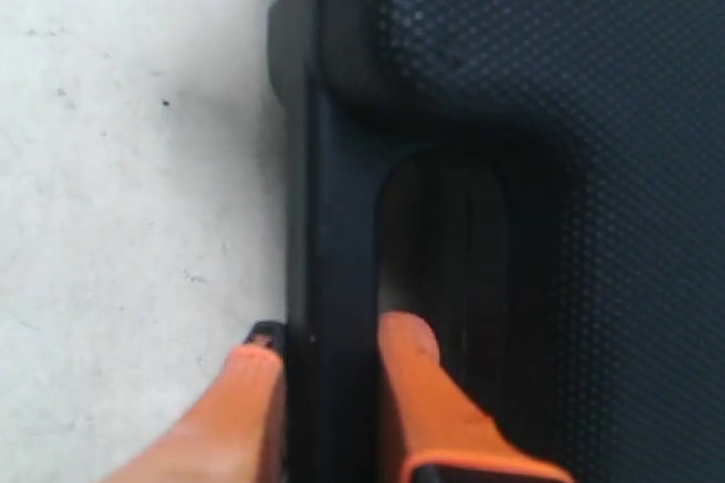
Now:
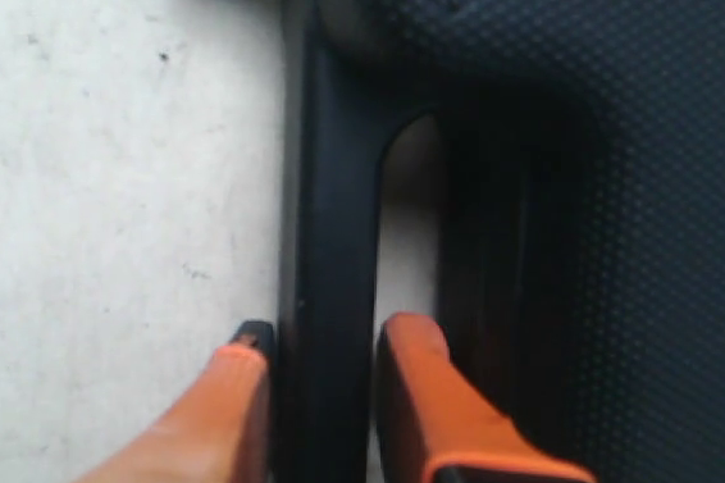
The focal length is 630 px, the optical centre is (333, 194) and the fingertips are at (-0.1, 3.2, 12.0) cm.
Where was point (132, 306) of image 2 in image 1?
[143, 305]
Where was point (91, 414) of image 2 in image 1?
[110, 396]
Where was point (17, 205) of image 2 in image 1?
[49, 224]
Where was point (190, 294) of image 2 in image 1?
[189, 294]
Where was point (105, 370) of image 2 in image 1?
[121, 359]
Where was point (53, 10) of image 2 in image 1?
[77, 69]
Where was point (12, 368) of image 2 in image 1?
[45, 357]
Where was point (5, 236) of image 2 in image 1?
[40, 249]
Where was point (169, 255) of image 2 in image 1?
[172, 263]
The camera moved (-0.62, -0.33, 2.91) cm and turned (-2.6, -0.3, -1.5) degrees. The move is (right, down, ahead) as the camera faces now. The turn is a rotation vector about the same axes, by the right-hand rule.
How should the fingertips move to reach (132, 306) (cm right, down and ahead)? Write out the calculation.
In image 1: (143, 305)
Lens distortion: small
With the camera's turn undone = (143, 305) rotated by (2.6, 0.3, 1.5) degrees = (145, 271)
Disparity in y = 271 - 306 = -35 px
Pixels from centre = 271 - 194 = 77 px
Depth = (focal length * move down - pixels from centre * move ahead) / disparity = (630 * (-0.33) - 77 * 2.91) / (-35) = (-207.9 - 224.07) / (-35) = -431.97 / (-35) = 12.3 cm
Right of the camera = (x - centre x) * depth / focal length = (132 - 333) * 12.3 / 630 = -3.9 cm
Down from the camera = (y - centre y) * depth / focal length = (306 - 194) * 12.3 / 630 = 2.2 cm
From the fingertips = (right, down, depth) - fingertips = (-3.9, 2.2, 12.3) - (-0.1, 3.2, 12.0) = (-3.8, -1.0, 0.3) cm
Between the fingers? maybe
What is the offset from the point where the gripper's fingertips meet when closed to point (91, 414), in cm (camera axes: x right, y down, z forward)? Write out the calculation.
In image 1: (110, 396)
Lens distortion: small
With the camera's turn undone = (110, 396) rotated by (2.6, 0.3, 1.5) degrees = (112, 359)
Disparity in y = 359 - 414 = -55 px
Pixels from centre = 359 - 194 = 165 px
Depth = (focal length * move down - pixels from centre * move ahead) / disparity = (630 * (-0.33) - 165 * 2.91) / (-55) = (-207.9 - 480.15) / (-55) = -688.05 / (-55) = 12.5 cm
Right of the camera = (x - centre x) * depth / focal length = (91 - 333) * 12.5 / 630 = -4.8 cm
Down from the camera = (y - centre y) * depth / focal length = (414 - 194) * 12.5 / 630 = 4.4 cm
From the fingertips = (right, down, depth) - fingertips = (-4.8, 4.4, 12.5) - (-0.1, 3.2, 12.0) = (-4.7, 1.2, 0.5) cm
Between the fingers? maybe
